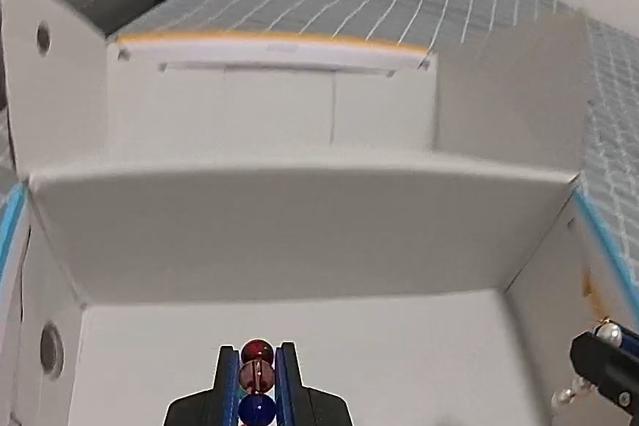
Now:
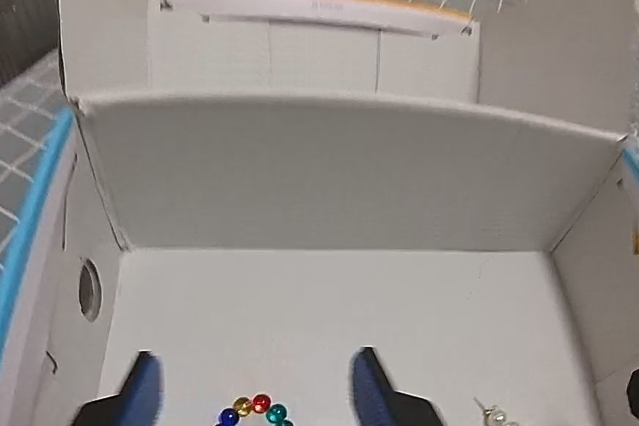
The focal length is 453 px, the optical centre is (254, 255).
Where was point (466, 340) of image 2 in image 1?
[415, 384]
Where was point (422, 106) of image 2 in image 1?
[357, 168]
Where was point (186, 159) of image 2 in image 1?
[133, 227]
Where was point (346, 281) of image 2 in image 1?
[295, 332]
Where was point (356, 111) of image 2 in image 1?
[291, 177]
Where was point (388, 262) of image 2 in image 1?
[337, 311]
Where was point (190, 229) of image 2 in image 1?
[144, 287]
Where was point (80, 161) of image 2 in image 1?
[34, 234]
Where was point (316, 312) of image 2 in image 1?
hidden
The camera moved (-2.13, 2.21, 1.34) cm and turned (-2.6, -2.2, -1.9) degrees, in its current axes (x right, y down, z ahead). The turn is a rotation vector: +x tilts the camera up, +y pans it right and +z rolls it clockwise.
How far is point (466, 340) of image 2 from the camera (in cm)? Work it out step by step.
Same point in image 1: (415, 384)
Lens distortion: too large to triangulate
Depth ≈ 26.5 cm
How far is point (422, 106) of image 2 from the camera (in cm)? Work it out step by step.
Same point in image 1: (357, 168)
Lens distortion: too large to triangulate
Depth ≈ 21.0 cm
